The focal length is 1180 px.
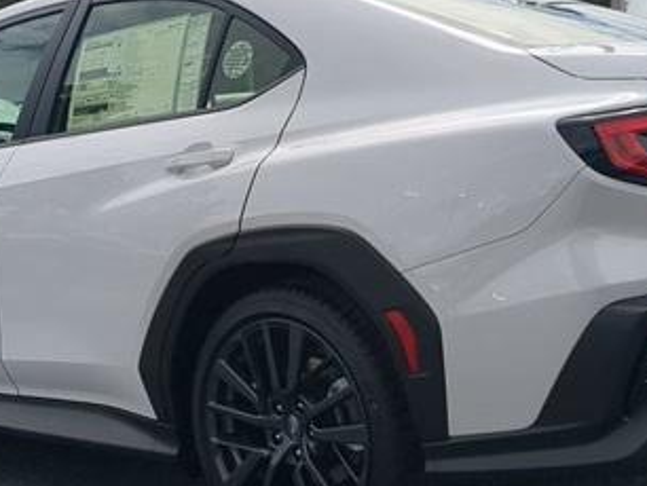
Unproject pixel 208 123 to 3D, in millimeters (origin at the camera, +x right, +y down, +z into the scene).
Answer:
(-312, -323, 3188)

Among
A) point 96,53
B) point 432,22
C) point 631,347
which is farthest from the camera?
point 96,53

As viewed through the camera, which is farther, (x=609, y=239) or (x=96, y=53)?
(x=96, y=53)

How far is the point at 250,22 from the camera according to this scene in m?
3.24

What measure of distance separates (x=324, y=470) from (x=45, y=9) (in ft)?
6.01

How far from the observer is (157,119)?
10.9 feet

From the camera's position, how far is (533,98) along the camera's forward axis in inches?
106

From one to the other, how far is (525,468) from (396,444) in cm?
32

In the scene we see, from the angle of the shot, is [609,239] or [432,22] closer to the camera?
[609,239]

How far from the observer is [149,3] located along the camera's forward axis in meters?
3.53

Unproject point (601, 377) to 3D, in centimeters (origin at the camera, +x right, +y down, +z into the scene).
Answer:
(58, 28, 250)

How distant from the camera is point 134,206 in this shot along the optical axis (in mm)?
3239

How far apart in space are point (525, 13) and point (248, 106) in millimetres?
854

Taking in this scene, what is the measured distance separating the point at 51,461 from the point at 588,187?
8.16ft

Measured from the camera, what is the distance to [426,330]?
2683 mm

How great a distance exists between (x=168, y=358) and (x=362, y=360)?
2.11 feet

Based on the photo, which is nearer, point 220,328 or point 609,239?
point 609,239

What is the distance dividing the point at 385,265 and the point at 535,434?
504 millimetres

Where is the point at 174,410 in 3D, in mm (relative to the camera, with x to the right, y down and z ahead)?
(-410, 462, 3262)

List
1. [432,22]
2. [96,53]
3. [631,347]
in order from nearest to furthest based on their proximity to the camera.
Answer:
[631,347]
[432,22]
[96,53]

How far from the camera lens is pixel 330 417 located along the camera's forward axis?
2937 millimetres

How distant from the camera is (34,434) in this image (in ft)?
11.6

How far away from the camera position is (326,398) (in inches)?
115
